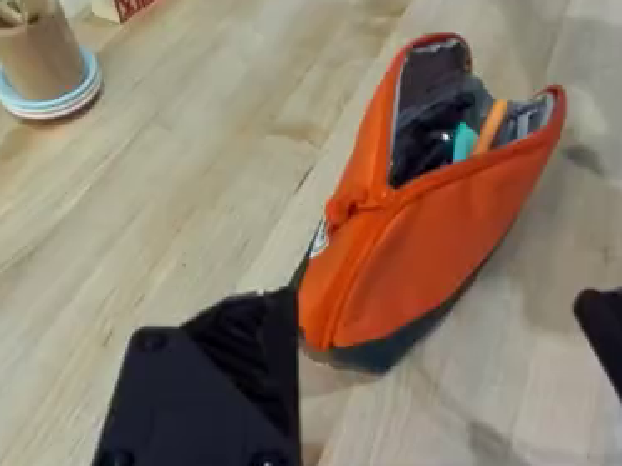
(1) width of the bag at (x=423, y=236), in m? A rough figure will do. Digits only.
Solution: 0.10
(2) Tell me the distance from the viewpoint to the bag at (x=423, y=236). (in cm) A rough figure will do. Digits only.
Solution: 32
